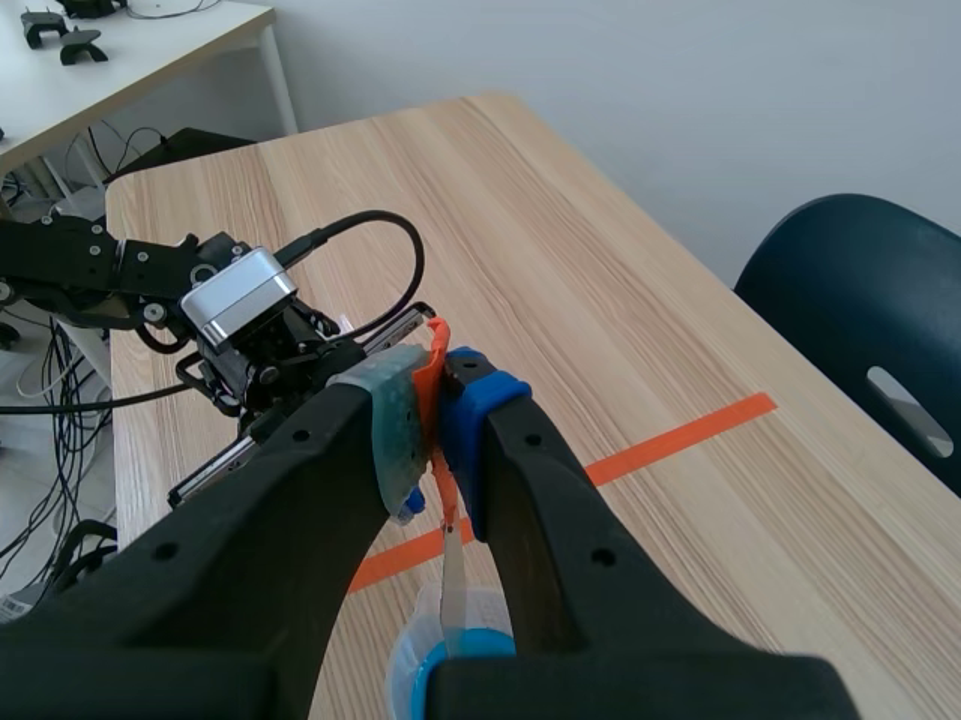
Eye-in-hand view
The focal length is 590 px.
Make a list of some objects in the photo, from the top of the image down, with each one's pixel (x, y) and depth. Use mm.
1. black plastic part: [77, 44]; 1025 mm
2. white table: [45, 102]; 938 mm
3. dark blue chair: [858, 285]; 584 mm
4. orange tape strip: [400, 558]; 434 mm

